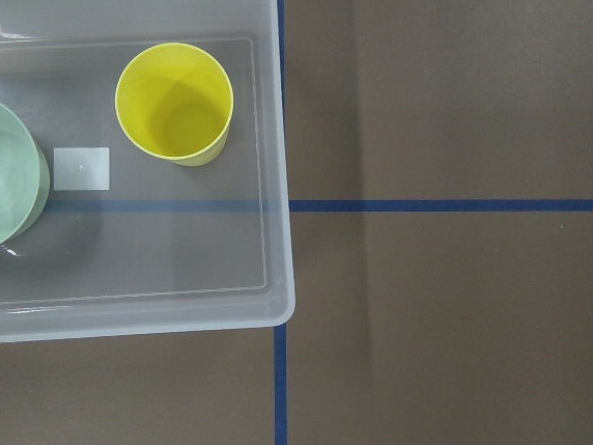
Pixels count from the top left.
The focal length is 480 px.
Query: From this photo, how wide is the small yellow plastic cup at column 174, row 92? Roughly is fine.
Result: 9 centimetres
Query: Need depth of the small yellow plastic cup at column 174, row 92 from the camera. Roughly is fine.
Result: 38 centimetres
